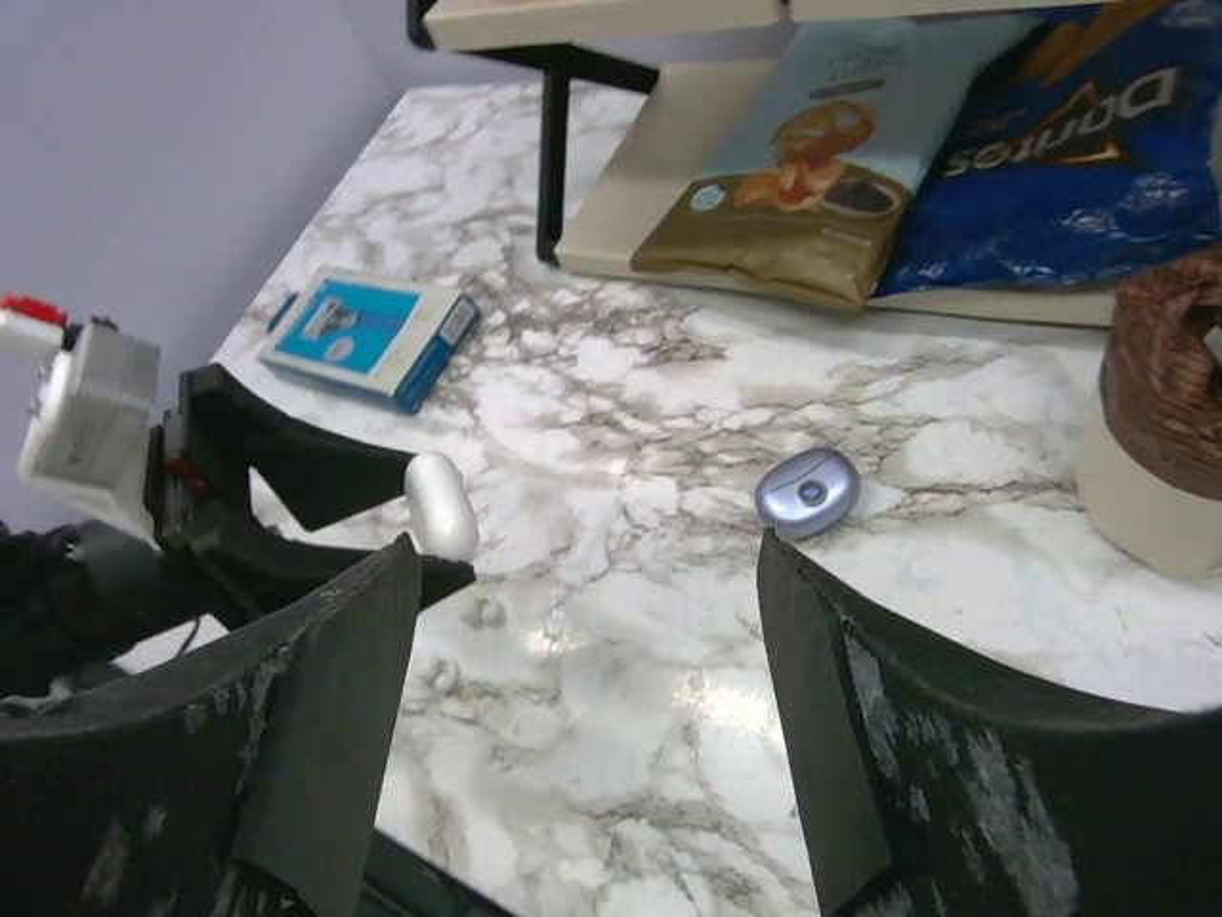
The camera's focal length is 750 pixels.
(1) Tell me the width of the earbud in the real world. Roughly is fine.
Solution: The earbud: about 3 centimetres.
